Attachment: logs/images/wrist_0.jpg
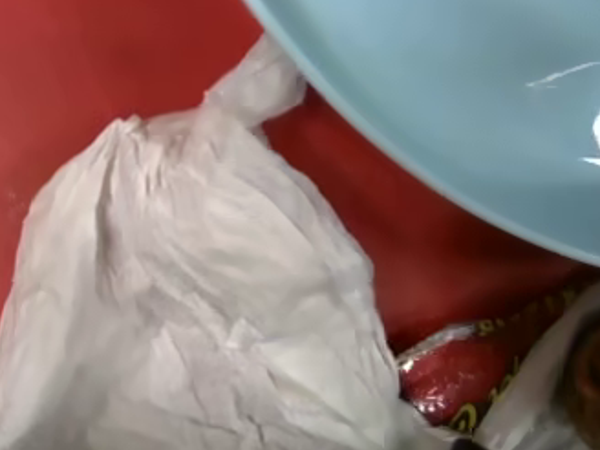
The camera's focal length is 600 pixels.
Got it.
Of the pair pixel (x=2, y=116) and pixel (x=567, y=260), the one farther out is pixel (x=567, y=260).
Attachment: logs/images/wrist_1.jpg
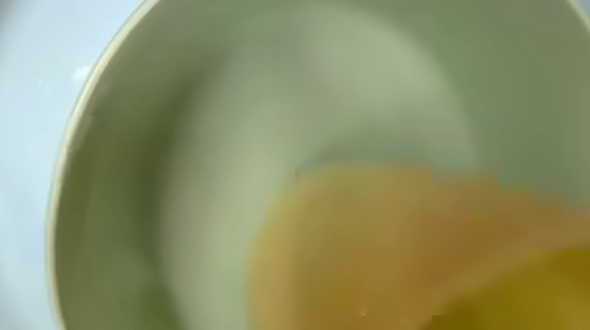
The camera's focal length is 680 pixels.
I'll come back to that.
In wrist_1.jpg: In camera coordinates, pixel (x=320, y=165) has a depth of 168 mm.
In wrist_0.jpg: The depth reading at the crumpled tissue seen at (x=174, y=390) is 84 mm.
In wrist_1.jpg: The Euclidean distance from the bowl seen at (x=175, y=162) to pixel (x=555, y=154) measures 88 mm.
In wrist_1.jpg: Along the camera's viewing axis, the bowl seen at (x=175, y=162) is 158 mm out.
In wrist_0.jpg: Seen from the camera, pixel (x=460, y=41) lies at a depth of 98 mm.
